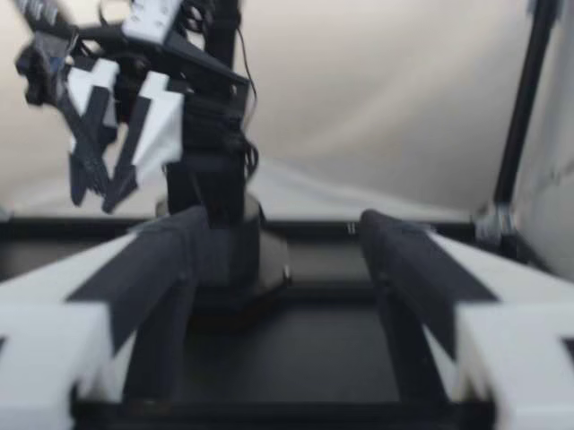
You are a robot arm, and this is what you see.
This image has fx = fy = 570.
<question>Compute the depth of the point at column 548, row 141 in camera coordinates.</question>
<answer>0.768 m from the camera.</answer>
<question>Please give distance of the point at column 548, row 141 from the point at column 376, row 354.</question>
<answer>I'd say 0.404 m.</answer>
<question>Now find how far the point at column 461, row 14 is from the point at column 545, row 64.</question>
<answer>I get 0.133 m.</answer>
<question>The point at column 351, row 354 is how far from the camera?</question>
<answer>0.579 m.</answer>
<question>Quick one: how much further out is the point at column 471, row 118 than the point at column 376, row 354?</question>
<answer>The point at column 471, row 118 is farther by 0.271 m.</answer>
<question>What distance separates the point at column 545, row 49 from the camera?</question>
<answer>That's 0.752 m.</answer>
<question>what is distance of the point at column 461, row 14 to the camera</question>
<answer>0.790 m, roughly.</answer>
